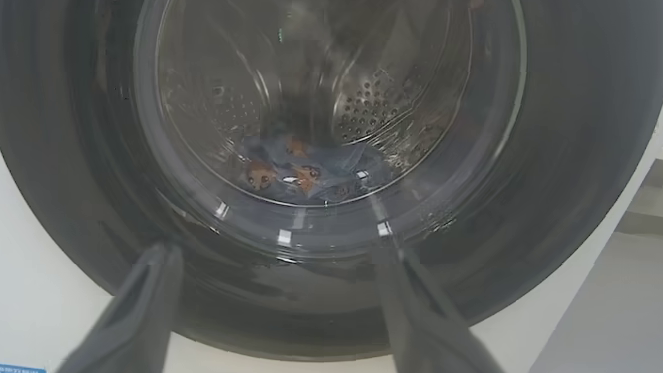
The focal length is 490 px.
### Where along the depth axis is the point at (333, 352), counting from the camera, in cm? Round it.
about 43 centimetres

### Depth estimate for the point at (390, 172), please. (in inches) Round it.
about 18 inches

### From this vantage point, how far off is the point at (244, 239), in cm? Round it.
about 42 centimetres

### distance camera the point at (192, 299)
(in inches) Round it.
about 15 inches

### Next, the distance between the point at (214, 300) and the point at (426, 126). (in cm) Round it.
about 23 centimetres

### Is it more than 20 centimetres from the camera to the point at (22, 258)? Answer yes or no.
yes

